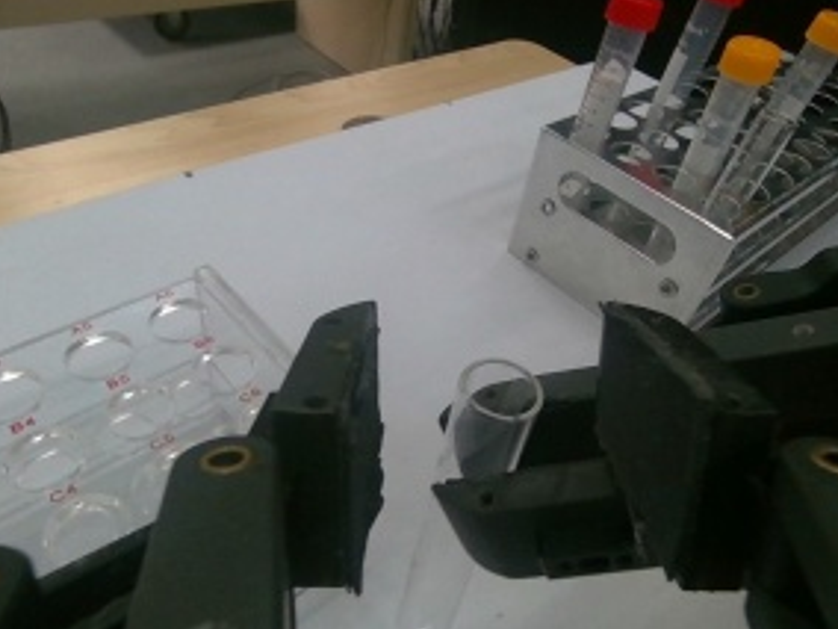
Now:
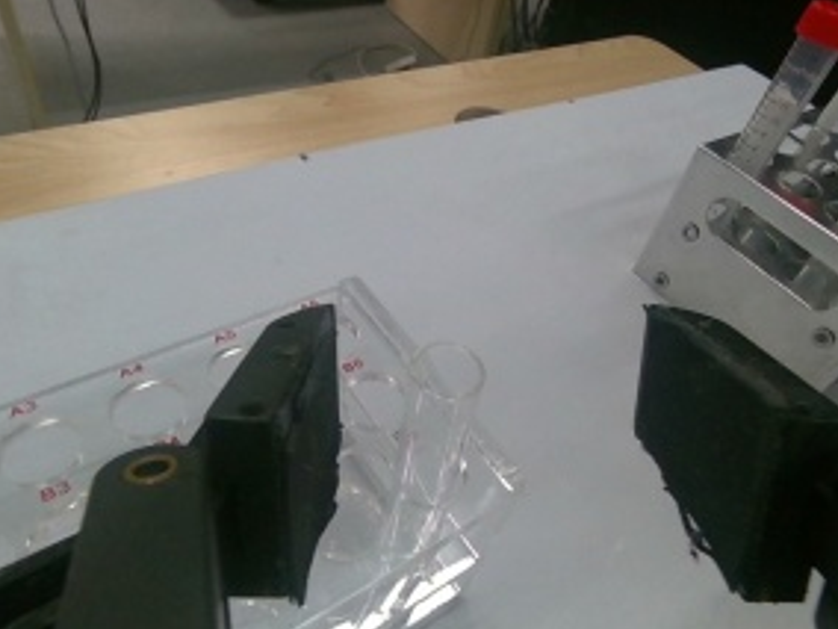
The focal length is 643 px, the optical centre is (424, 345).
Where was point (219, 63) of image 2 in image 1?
[132, 102]
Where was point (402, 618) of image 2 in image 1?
hidden
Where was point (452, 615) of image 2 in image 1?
hidden
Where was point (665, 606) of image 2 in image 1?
hidden
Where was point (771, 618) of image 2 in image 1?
hidden
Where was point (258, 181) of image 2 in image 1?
[143, 200]
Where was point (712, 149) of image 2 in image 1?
[554, 129]
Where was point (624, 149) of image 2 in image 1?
[499, 142]
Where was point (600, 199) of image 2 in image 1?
[477, 189]
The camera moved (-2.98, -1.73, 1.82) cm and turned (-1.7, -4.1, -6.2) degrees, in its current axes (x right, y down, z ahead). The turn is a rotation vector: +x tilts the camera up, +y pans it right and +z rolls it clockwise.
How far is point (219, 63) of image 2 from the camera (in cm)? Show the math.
Match in image 1: (132, 102)
Lens distortion: small
Corrected for the turn = (132, 102) rotated by (1.7, 4.1, 6.2) degrees = (211, 60)
Shift in x = 211 - 219 = -8 px, too small to triangulate
Estimated depth ≈ 180.7 cm
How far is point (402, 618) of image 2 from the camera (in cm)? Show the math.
Match in image 1: hidden, so can't triangulate
Estimated depth ≈ 19.5 cm
